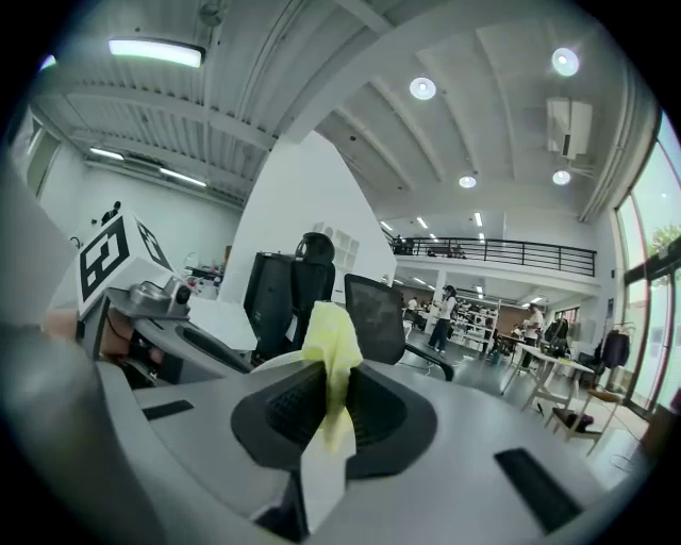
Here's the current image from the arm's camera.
Input: how much further back is point (331, 179) compared to point (288, 306)
Answer in metres. Round it.
Output: 1.3 m
Input: From this vantage point, how far off is point (235, 158)? Answer in metres. Round it.
Output: 2.2 m
Input: Which is closer to the camera if you compare point (422, 155) and point (268, 141)?
Output: point (268, 141)
Input: Estimate the camera's range to point (248, 254). Answer in metres. Round it.
Output: 1.5 m
Input: How far is point (216, 164) from me, looking through this camera? Answer in metres. Round it.
Output: 2.4 m
